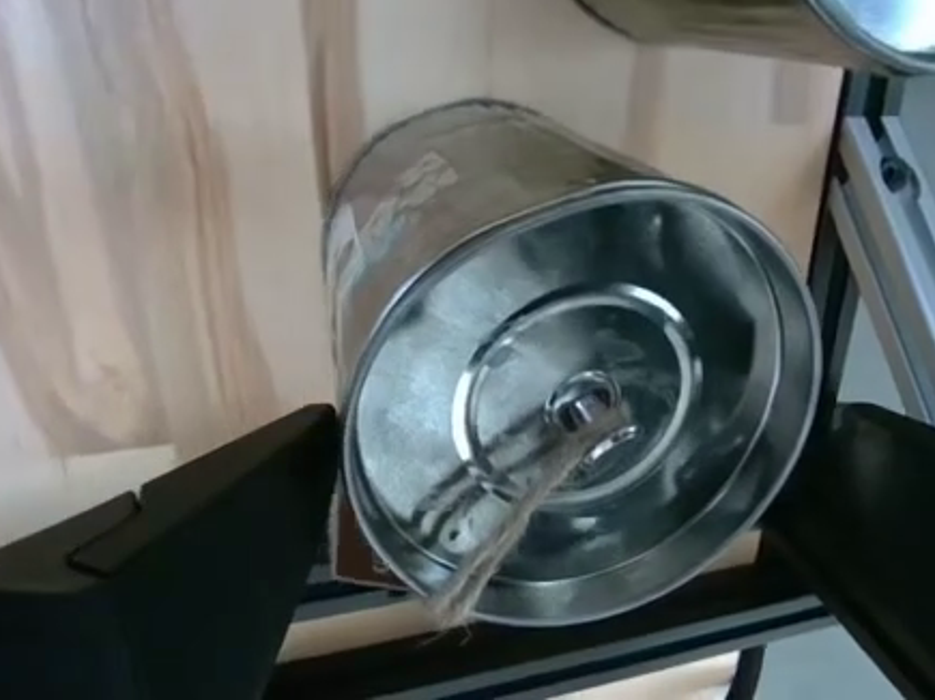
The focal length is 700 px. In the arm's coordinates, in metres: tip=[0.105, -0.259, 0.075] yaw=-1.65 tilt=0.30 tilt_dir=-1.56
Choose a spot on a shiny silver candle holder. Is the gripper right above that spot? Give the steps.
Shiny silver candle holder: pixel (570, 421)
Spot straight below the gripper: (569, 409)
Gap right in the image ≈ 0.000 m
Gap up in the image ≈ -0.003 m
Image right, in the arm's axes = (cos(yaw), sin(yaw)) = (cos(-1.65), sin(-1.65)) = (-0.079, -0.997)
Image up, in the arm's axes = (-sin(yaw), cos(yaw)) = (0.997, -0.079)
Move = gap right × image right + gap up × image up = 0.000 × (-0.079, -0.997) + (-0.003) × (0.997, -0.079) = (-0.003, 0.000) m
New position = tip + move = (0.105, -0.259) + (-0.003, 0.000) = (0.102, -0.259) m
Length of the move = √((-0.003)² + 0.000²) = 0.003 m
Lined up (within 0.02 m)? 0.003 < 0.02, so yes
